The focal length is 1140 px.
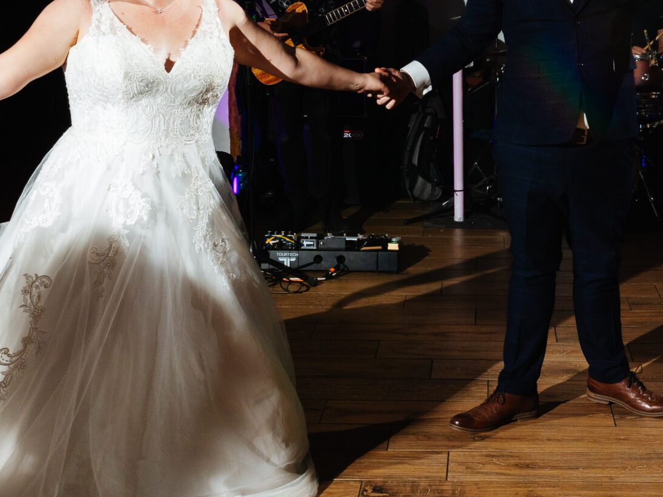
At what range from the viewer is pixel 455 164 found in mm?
6132

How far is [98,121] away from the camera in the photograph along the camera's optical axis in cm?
294

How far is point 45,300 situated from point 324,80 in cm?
98

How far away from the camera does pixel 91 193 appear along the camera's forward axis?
2.92 m

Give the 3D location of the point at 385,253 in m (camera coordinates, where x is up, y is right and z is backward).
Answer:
(-0.02, 0.25, -5.30)

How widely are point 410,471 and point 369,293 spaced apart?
182 centimetres

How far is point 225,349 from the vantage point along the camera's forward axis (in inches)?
117

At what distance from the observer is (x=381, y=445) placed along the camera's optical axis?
3.42 meters

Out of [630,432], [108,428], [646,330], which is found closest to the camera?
[108,428]

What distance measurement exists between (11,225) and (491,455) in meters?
1.46

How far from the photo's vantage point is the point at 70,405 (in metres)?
2.82

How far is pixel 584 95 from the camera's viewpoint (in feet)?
10.3

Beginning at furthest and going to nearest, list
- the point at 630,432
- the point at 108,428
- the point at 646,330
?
the point at 646,330, the point at 630,432, the point at 108,428

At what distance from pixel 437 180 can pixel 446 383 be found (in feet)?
9.72

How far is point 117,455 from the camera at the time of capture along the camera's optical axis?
2811 mm

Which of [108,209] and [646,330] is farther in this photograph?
[646,330]

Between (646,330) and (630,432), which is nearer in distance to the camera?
(630,432)

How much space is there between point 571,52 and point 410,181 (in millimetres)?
3714

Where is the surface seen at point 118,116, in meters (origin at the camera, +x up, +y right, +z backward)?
(0.34, -0.53, -2.92)

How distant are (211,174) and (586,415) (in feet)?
4.64

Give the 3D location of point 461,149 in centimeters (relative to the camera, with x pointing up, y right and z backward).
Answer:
(53, 70, -606)

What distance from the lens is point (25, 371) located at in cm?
287
